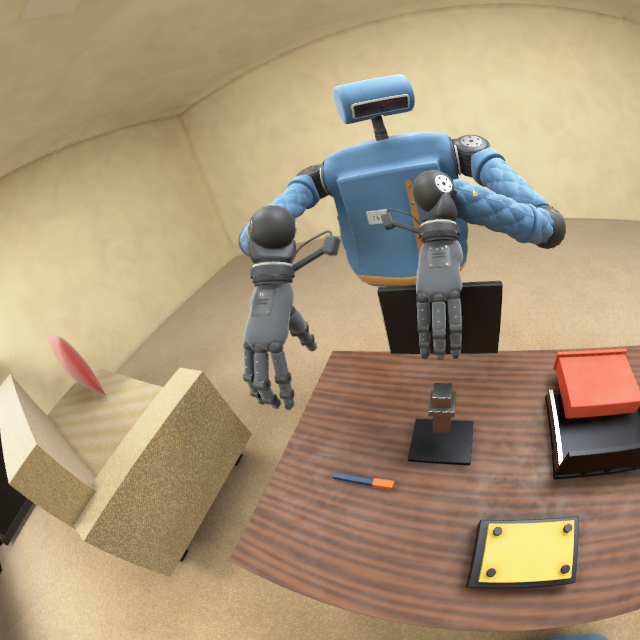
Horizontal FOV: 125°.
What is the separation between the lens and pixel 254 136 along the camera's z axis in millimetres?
3663

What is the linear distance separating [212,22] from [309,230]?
327.5 cm

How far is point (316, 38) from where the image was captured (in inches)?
96.53

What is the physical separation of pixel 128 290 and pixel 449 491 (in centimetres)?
401.9

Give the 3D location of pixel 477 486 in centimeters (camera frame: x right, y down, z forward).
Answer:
(31.8, 33.7, 46.7)

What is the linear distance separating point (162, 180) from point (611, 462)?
5.052 metres

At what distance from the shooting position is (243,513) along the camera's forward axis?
1298mm

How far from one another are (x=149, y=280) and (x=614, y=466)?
176.86 inches

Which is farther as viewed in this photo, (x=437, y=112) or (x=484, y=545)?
(x=437, y=112)

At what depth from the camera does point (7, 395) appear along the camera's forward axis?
3.601 ft

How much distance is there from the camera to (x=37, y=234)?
2.086m

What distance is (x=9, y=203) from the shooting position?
1.692 m

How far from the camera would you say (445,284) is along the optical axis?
0.378 m

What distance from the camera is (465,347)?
46.3cm

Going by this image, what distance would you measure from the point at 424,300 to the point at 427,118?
358.0 cm

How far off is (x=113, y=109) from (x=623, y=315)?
5283 millimetres

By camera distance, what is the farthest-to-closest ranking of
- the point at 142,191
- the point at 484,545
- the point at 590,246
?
the point at 142,191, the point at 590,246, the point at 484,545

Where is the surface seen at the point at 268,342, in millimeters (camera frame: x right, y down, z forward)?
(-67, 29, 375)

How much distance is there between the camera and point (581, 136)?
6.651ft

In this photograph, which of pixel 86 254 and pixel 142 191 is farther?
pixel 142 191

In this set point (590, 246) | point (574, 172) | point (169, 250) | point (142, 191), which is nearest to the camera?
point (590, 246)

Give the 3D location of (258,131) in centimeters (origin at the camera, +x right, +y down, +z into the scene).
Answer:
(-89.5, -274.4, 359.4)

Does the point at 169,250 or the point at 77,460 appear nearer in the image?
the point at 77,460
